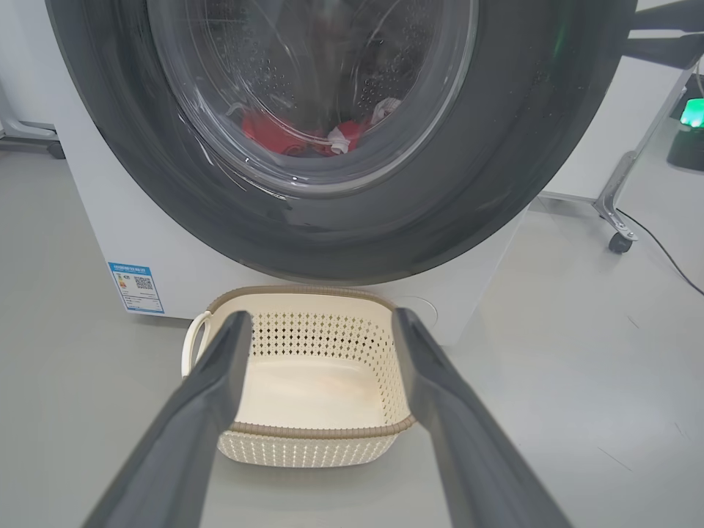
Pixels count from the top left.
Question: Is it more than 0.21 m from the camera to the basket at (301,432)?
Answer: yes

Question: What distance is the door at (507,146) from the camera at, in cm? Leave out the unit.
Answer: 36.0

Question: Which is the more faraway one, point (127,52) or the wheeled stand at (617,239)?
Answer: wheeled stand at (617,239)

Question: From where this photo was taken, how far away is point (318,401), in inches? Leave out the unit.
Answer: 20.9

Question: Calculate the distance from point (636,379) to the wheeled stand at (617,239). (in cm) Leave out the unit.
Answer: 50.2

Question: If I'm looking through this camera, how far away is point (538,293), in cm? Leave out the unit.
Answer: 84.7

